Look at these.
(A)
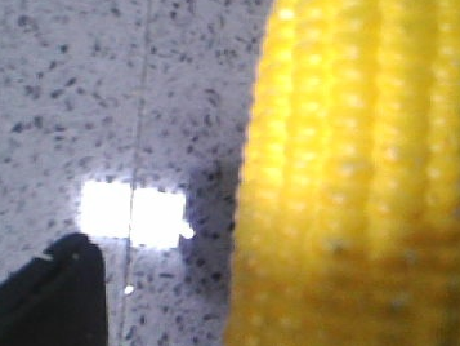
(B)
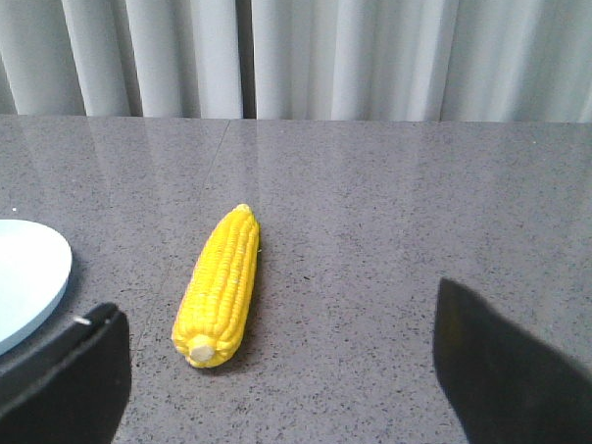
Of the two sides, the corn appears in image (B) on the left.
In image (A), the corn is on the right.
